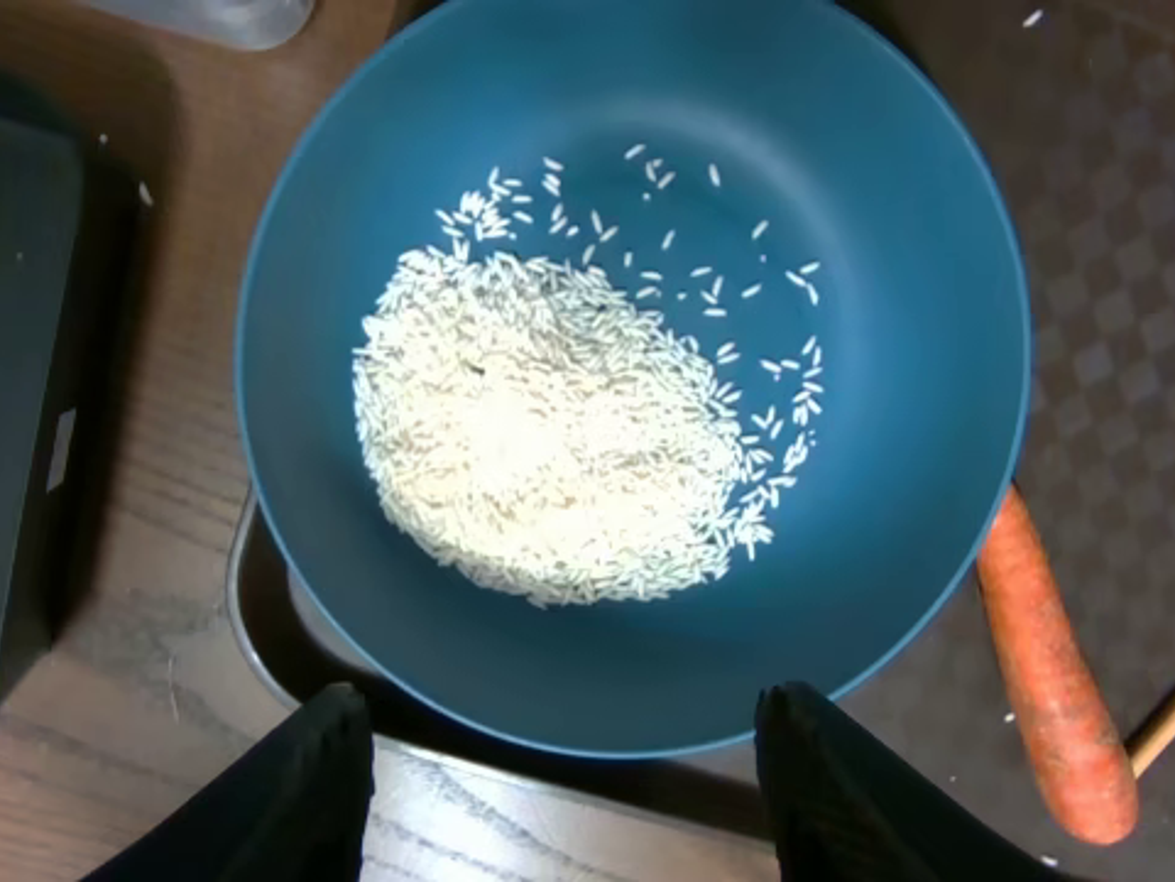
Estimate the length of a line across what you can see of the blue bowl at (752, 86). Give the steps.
True size: about 19.9 cm
Opposite edges: (238, 378), (1026, 378)
Size in the image = 1026 - 238 = 788 px
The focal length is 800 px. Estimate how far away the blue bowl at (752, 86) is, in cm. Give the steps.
Distance = focal length * true size / size in the image = 800 * 19.9 / 788 = 20.2 cm
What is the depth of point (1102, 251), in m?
0.250
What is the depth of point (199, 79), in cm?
22.8
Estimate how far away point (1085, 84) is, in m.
0.242
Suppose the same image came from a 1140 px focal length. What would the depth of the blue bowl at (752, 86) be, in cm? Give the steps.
Distance = focal length * true size / size in the image = 1140 * 19.9 / 788 = 28.8 cm
